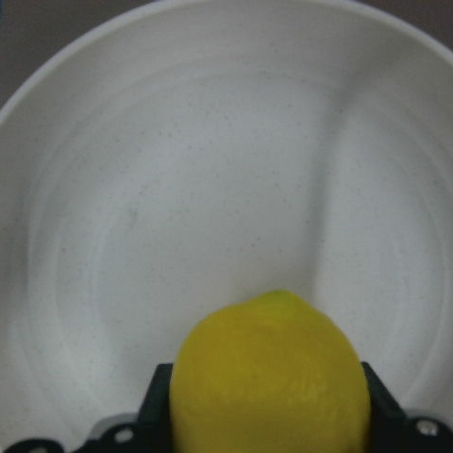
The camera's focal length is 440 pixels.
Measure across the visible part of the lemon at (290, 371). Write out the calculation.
True span ≈ 5.7 cm
Edges: (173, 371), (362, 371)
Apparent span = 362 - 173 = 189 px
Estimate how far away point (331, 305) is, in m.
0.16
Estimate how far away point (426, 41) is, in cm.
12.3
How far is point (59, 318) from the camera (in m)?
0.16
